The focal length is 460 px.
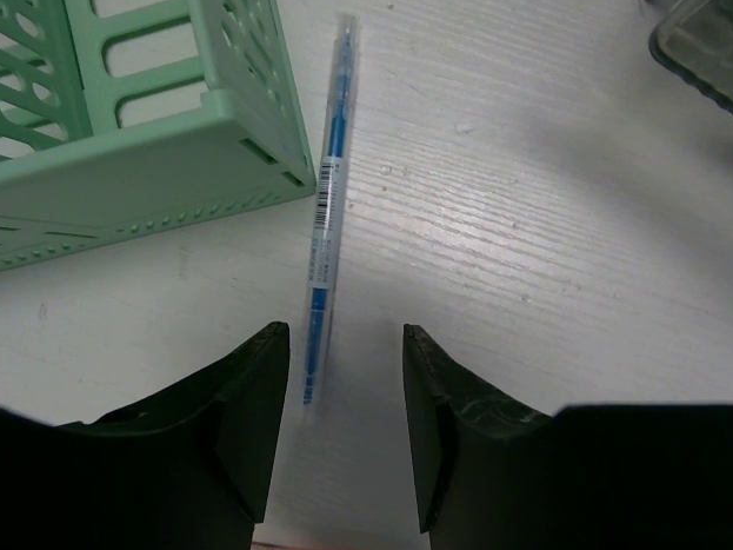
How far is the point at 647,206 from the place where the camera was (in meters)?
0.169

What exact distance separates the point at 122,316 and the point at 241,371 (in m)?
0.111

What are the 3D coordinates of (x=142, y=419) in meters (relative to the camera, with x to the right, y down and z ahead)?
(-0.035, 0.023, 0.072)

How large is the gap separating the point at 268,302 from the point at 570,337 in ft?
0.377

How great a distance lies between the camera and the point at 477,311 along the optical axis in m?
0.174

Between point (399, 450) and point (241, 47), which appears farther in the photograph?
point (399, 450)

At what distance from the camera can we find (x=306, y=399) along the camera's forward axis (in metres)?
0.177

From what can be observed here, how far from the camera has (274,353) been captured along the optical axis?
0.131m

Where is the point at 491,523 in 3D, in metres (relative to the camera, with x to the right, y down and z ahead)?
(0.016, 0.032, 0.059)

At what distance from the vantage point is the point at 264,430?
117 mm

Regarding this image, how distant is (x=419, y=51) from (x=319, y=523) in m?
0.187

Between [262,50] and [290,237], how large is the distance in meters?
0.066

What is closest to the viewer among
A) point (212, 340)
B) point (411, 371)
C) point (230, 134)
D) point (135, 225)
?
point (230, 134)

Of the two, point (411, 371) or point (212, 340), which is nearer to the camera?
point (411, 371)

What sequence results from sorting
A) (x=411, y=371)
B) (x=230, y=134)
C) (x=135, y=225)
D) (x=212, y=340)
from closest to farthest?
(x=230, y=134), (x=411, y=371), (x=135, y=225), (x=212, y=340)

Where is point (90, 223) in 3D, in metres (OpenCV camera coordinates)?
(-0.087, -0.016, 0.143)

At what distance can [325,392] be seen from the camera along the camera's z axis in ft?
0.589

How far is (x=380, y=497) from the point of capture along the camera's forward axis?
178mm

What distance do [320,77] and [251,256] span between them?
0.074m

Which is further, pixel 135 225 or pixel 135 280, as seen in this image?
pixel 135 280

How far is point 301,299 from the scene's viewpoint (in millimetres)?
180

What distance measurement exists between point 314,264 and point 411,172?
51 millimetres

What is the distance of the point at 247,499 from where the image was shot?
10.1cm
